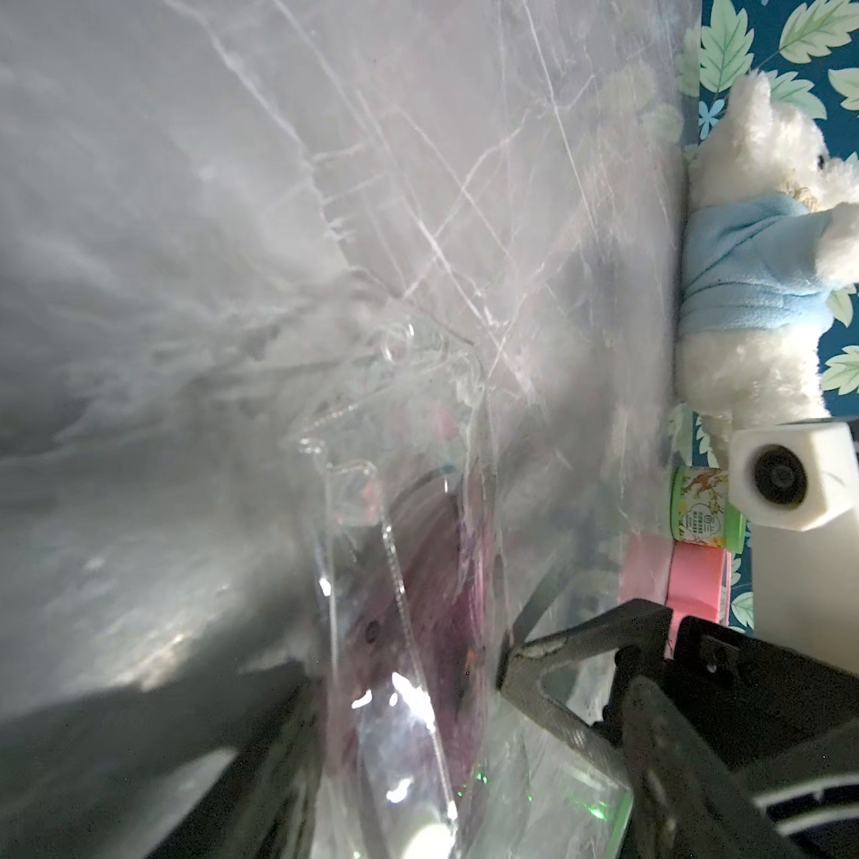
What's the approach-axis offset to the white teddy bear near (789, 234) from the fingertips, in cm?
About 26.5 cm.
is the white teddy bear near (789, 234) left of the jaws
no
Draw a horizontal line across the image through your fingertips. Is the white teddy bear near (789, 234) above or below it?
Above.
